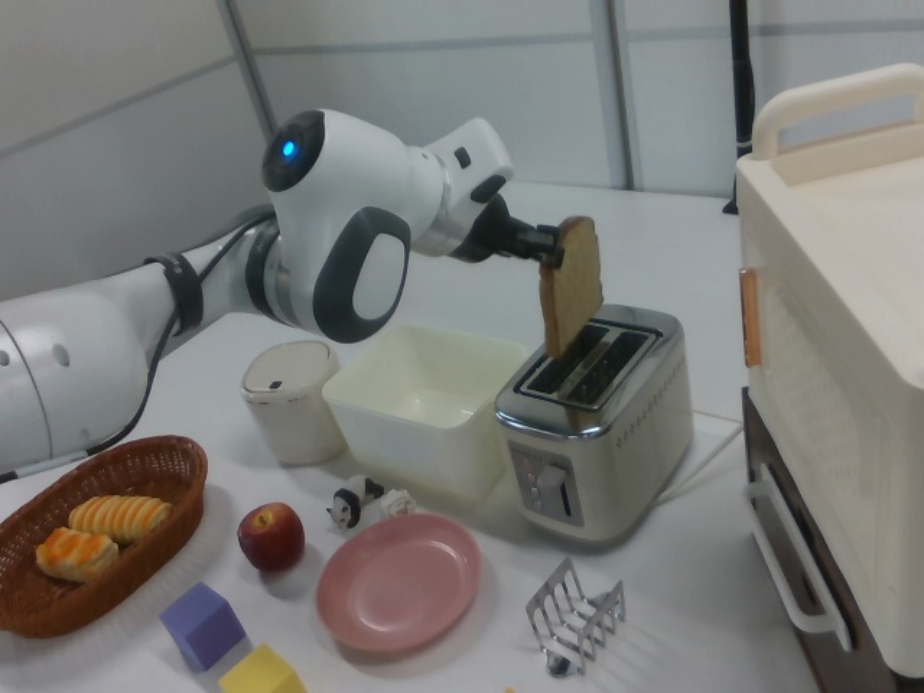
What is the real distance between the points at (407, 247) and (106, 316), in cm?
24.2
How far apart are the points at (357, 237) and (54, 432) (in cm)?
25.8
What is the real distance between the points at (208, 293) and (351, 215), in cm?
14.7
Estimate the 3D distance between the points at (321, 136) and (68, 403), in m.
0.26
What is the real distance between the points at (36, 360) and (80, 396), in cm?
3.3
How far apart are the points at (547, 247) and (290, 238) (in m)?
0.26
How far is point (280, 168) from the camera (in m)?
0.67
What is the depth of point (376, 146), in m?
0.68
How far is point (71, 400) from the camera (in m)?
0.53
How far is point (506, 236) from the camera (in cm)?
82.1
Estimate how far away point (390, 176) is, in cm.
69.2
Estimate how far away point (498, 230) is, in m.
0.81
